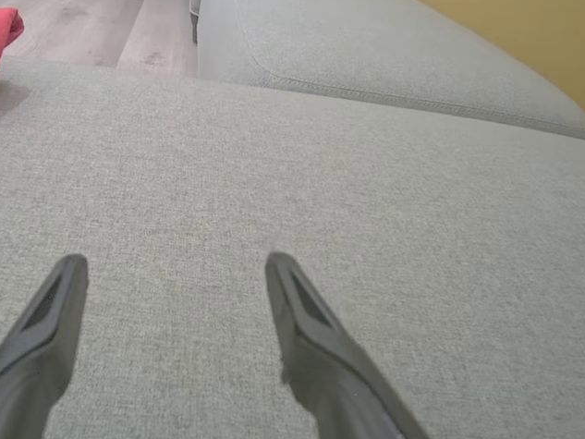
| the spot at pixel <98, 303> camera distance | 18.1 cm |
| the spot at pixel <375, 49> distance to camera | 72.4 cm |
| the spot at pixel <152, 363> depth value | 17.0 cm |
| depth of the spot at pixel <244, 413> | 16.9 cm |
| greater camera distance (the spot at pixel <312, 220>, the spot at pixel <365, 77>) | the spot at pixel <365, 77> |
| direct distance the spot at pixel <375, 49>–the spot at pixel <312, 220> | 53.3 cm |
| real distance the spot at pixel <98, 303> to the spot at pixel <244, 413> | 7.5 cm |
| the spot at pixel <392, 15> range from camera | 93.5 cm |
